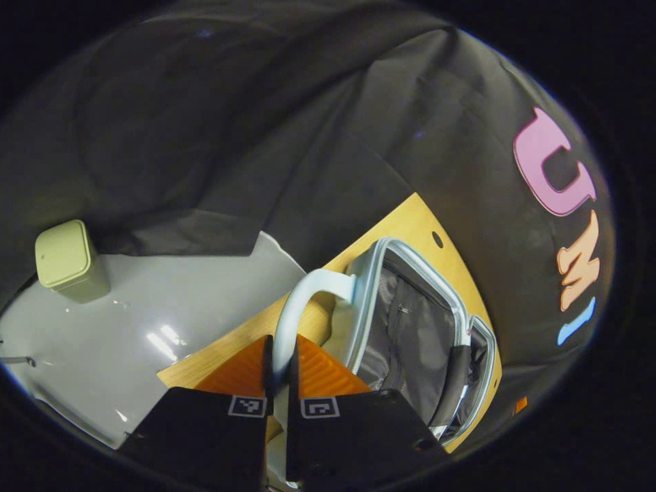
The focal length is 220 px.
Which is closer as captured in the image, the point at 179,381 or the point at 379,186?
the point at 179,381

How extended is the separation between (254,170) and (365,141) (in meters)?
0.376

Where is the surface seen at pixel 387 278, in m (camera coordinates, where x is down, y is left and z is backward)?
(0.043, -0.072, -0.250)

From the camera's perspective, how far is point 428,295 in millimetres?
275

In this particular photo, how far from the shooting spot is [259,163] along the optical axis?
0.603 metres

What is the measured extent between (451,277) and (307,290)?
1.668 feet

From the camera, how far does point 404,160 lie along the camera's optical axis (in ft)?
2.069

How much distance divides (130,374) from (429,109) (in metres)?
1.366

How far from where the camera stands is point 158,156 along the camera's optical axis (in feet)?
1.053

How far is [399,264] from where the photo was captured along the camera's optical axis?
0.248 meters

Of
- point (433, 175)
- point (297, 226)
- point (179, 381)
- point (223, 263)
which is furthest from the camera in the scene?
point (297, 226)

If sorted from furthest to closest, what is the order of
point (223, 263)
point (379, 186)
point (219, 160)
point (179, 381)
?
point (223, 263)
point (379, 186)
point (219, 160)
point (179, 381)

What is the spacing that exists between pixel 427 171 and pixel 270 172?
508 millimetres

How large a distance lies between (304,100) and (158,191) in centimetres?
47.2

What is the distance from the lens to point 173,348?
1.783 feet

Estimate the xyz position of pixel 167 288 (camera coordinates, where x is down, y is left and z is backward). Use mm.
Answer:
(184, 589, -636)

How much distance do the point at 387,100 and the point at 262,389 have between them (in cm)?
75.2

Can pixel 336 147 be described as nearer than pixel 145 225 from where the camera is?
No

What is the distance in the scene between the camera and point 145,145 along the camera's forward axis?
0.266 m

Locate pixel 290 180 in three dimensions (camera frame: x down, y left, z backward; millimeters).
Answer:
(-287, 136, -801)

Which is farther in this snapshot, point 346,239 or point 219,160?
point 346,239

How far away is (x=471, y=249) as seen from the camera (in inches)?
24.59

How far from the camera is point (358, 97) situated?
1.713 ft
